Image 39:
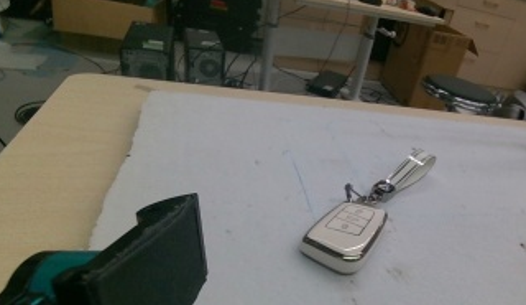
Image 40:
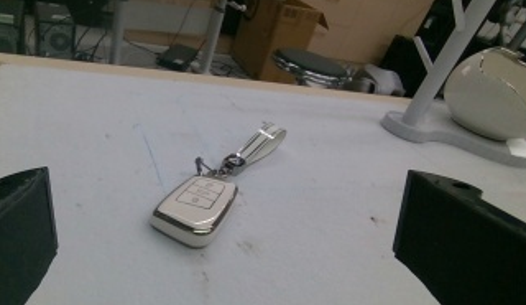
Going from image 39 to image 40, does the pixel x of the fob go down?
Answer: yes
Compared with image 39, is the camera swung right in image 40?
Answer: yes
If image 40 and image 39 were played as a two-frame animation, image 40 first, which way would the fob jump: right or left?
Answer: right
